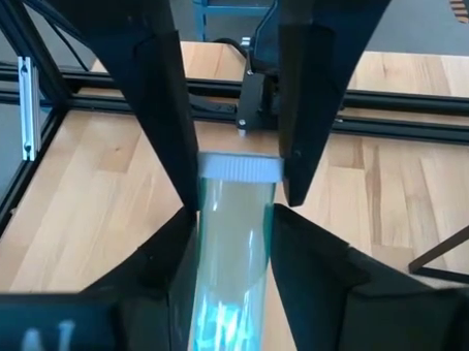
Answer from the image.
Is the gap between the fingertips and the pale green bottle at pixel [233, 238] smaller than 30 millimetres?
Yes.
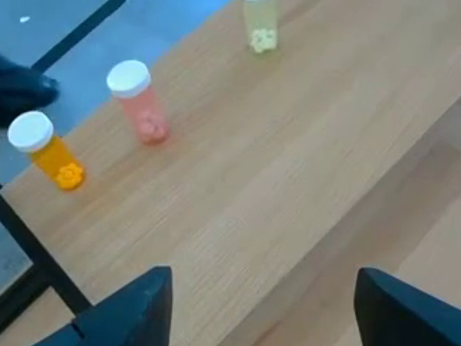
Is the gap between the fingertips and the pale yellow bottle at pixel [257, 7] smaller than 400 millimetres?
Yes.
